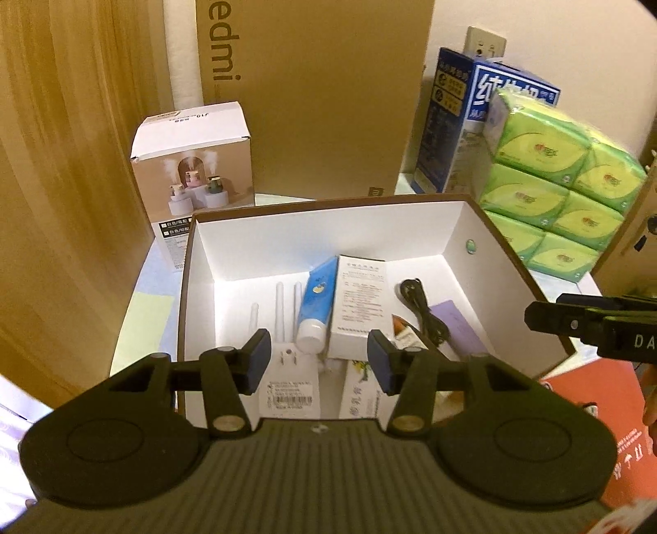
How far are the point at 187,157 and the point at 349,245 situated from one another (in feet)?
0.715

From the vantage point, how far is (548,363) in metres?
0.235

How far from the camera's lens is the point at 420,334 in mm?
339

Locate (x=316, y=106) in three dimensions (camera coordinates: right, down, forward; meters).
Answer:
(-0.005, -0.215, 0.389)

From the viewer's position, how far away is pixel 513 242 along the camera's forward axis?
1.344ft

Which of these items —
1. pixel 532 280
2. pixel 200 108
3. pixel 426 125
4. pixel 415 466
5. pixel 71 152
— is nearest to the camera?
pixel 415 466

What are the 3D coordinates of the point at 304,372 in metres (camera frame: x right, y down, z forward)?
(-0.015, 0.106, 0.281)

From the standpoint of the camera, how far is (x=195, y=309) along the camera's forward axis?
0.862ft

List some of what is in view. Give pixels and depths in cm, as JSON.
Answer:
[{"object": "blue-and-white squeeze tube", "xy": [314, 306], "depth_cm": 31.9}, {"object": "flat lilac card", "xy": [455, 325], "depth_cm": 34.9}, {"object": "open brown-rimmed storage box", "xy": [459, 230], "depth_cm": 39.1}, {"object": "big brown Redmi cardboard box", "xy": [328, 95], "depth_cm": 37.5}, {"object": "wooden panel", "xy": [70, 164], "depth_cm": 21.5}, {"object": "tall white printed carton", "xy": [359, 306], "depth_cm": 30.0}]

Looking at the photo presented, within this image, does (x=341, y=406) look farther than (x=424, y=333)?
No

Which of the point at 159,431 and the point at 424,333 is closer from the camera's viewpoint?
the point at 159,431

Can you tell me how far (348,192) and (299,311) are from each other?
0.244 m

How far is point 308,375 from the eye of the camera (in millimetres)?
279

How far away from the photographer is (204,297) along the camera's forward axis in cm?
31.1

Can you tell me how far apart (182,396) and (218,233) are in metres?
0.193

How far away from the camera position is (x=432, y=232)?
0.398 metres

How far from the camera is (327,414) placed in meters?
0.275

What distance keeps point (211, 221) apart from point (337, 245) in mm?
153
